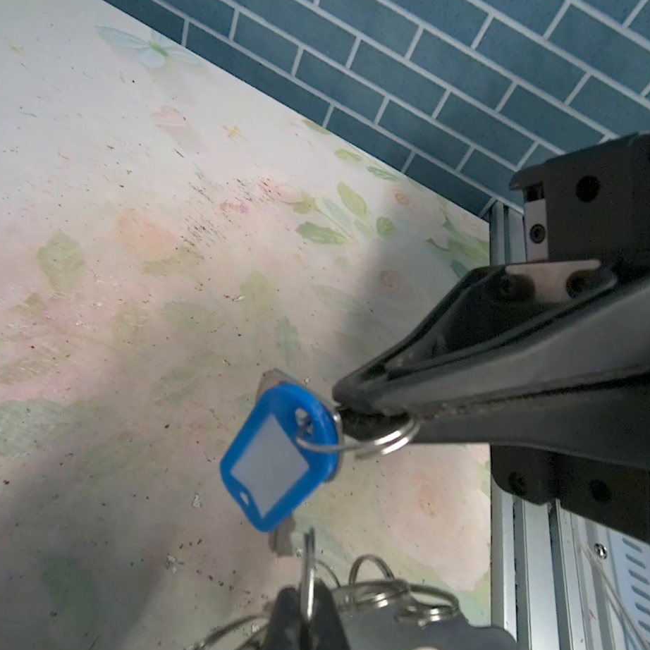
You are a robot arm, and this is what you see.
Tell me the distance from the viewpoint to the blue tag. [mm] 105 mm
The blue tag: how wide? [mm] 21 mm
